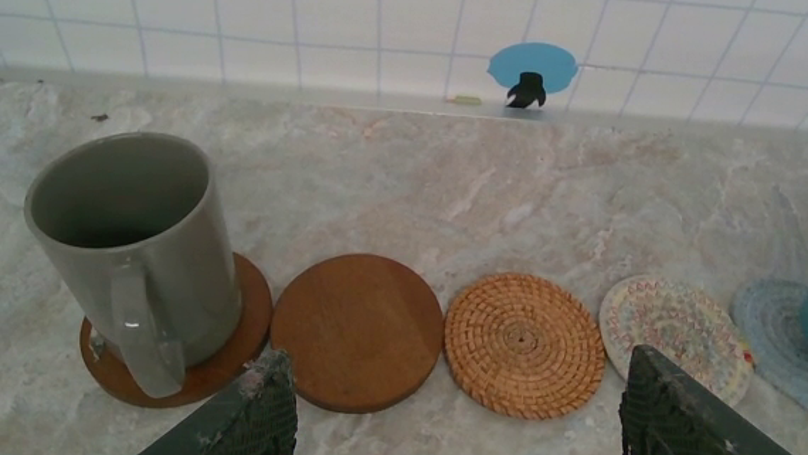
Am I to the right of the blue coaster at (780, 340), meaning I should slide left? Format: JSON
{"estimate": false}

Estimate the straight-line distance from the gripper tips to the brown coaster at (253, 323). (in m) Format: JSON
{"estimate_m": 0.283}

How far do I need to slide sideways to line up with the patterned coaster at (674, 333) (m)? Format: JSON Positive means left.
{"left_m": -0.151}

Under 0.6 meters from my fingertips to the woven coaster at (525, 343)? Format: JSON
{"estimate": true}

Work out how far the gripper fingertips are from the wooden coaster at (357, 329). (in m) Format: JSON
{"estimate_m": 0.268}

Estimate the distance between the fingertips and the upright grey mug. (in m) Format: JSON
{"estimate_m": 0.286}

